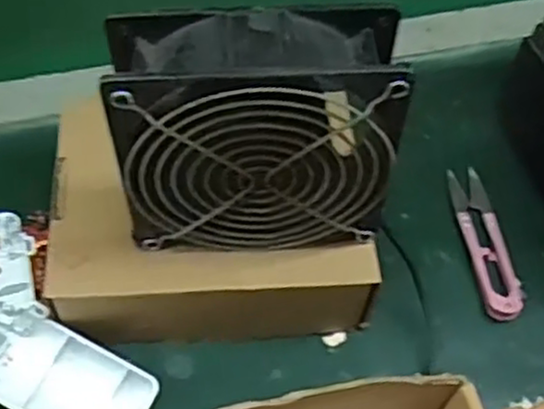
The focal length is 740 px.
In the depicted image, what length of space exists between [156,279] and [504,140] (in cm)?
25.0

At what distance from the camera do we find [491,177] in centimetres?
47.0

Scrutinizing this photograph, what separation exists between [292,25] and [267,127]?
0.135ft

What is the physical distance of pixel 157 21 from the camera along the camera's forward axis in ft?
0.978

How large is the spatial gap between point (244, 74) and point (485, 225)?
0.227 m

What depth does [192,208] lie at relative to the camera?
0.337 meters

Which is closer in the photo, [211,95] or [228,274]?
[211,95]

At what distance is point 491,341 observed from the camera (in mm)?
405

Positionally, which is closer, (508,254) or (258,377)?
(258,377)

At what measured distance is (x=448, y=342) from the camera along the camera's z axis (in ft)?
1.311

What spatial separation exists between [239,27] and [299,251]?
0.130 meters

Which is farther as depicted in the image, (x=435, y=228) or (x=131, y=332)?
(x=435, y=228)

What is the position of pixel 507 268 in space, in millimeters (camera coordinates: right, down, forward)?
(135, 37, 427)

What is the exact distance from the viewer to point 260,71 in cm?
27.8

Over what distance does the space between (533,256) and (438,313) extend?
74 millimetres

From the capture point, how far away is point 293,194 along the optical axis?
1.091 ft

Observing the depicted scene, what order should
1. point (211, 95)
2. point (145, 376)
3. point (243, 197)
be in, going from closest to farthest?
1. point (211, 95)
2. point (243, 197)
3. point (145, 376)

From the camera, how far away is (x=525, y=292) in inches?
16.59

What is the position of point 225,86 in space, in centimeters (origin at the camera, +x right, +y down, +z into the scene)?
(-1.7, -4.4, 27.9)

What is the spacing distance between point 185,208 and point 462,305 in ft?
0.576

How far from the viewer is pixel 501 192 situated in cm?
46.3

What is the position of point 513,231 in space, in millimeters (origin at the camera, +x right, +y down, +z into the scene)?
(144, 16, 446)

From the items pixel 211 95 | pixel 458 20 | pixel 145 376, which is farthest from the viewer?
pixel 458 20
